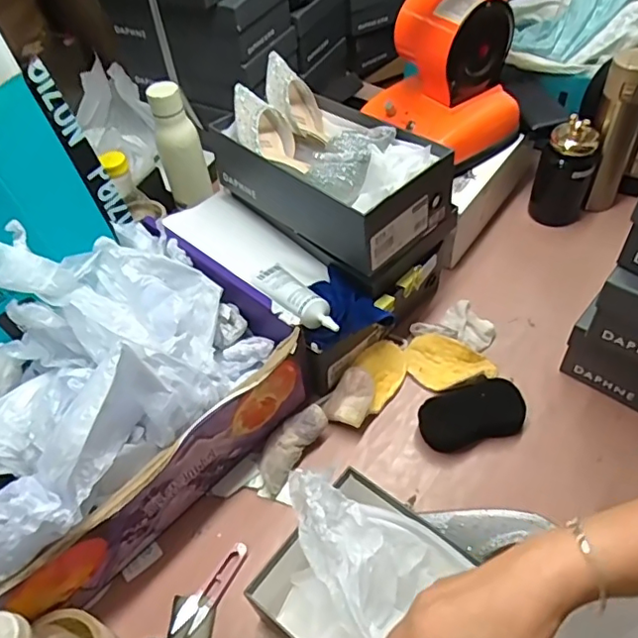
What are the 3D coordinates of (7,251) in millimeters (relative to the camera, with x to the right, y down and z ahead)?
(-315, -69, 575)

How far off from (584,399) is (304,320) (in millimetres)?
370

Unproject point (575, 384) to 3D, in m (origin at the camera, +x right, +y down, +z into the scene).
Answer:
(0.326, 0.084, 0.723)

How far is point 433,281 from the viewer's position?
2.651 ft

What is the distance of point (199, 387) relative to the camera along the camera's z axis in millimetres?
568

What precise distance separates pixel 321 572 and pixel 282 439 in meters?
0.186

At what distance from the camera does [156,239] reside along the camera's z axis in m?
0.731

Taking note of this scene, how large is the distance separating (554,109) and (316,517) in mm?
715

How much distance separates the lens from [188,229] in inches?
31.28

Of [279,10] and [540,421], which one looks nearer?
[540,421]

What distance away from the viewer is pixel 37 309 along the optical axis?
23.48 inches

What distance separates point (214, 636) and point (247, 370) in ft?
0.900

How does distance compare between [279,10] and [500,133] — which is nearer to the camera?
[500,133]

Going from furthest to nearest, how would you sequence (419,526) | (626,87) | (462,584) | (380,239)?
(626,87) → (380,239) → (419,526) → (462,584)

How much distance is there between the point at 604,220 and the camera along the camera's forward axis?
89.1 centimetres

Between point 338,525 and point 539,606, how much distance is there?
215 millimetres

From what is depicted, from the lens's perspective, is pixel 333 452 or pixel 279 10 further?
pixel 279 10

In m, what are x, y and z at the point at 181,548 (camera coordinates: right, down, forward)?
(-0.152, 0.253, 0.628)

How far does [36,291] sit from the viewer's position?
58.9 centimetres

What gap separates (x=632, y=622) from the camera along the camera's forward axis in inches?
16.39

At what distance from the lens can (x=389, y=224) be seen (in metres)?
0.637

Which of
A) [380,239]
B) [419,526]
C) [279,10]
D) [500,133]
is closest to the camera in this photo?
[419,526]

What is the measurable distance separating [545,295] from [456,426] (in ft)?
0.862
